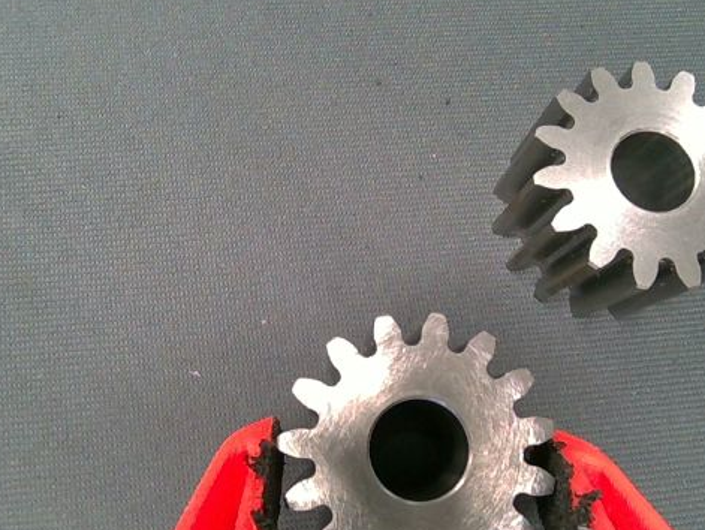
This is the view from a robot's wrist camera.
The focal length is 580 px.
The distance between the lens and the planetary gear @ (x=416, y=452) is 9.7 centimeters.
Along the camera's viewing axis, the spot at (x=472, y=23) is 13.1 centimeters out.
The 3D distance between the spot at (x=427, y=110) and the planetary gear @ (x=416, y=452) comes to 7.1 centimeters.
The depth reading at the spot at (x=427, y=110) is 12.5 centimeters.
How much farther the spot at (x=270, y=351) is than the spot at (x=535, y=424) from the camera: 2.3 centimeters.
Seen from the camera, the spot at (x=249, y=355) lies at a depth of 11.0 centimeters.
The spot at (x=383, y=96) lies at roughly 12.5 centimeters from the camera.
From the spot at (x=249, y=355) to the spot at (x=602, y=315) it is 7.0 centimeters.
